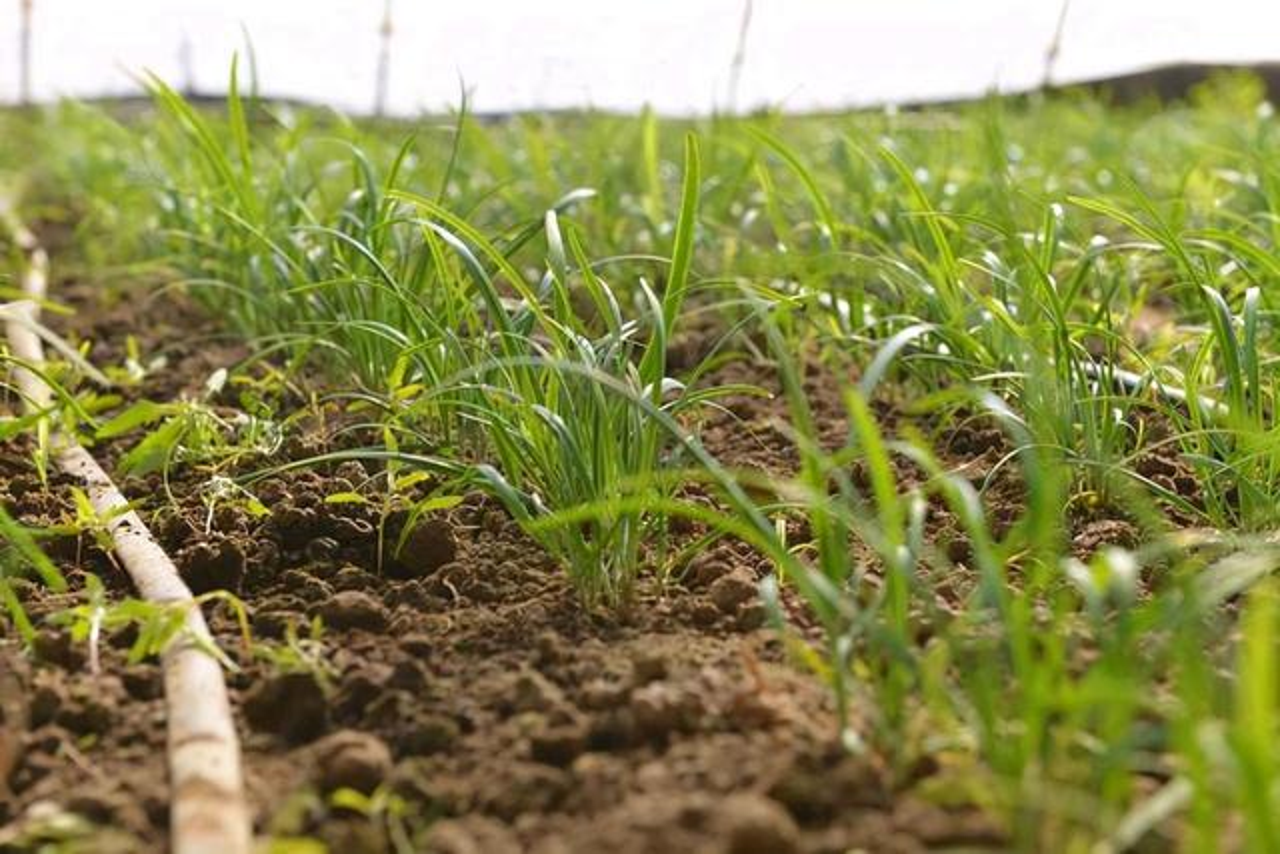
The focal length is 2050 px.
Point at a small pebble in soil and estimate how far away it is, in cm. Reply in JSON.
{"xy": [289, 707], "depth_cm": 49.5}
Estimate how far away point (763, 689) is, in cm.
47.1
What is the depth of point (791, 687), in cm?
48.0
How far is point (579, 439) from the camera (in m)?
0.551
